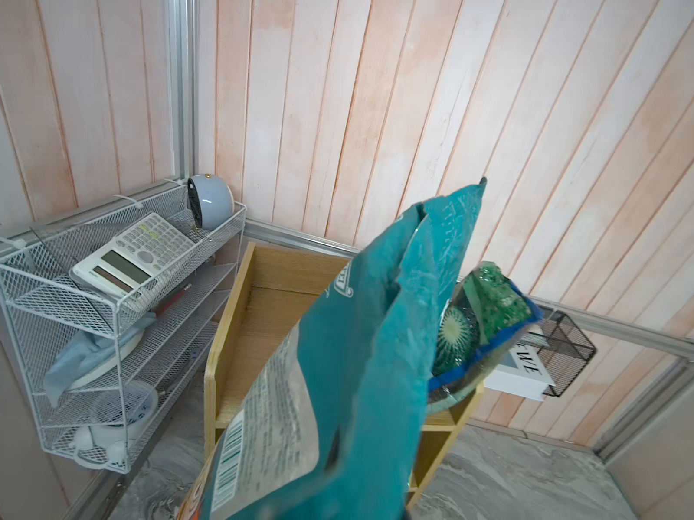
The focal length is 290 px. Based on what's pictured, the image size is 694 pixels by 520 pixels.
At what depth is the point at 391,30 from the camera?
0.489m

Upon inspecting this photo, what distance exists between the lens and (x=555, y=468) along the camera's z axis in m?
0.701

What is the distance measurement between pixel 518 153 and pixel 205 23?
1.946ft

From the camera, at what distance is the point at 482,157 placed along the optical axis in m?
0.553

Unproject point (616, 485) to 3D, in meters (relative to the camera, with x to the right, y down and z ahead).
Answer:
(0.689, 0.540, 0.705)

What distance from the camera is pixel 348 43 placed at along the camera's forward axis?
502 millimetres

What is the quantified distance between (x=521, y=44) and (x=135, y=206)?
2.165 ft

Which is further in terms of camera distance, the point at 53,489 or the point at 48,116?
the point at 53,489

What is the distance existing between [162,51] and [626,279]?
38.77 inches

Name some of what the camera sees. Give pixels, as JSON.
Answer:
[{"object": "bag", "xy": [354, 383]}]

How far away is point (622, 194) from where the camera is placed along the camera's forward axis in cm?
54.9

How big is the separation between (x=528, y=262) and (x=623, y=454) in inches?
23.78

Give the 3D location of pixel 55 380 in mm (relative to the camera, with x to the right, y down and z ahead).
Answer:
(-353, 137, 363)

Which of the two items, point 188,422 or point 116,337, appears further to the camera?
point 188,422

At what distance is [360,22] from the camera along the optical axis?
0.488 meters

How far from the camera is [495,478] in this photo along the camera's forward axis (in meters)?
0.651

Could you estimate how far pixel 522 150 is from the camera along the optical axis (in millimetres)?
540
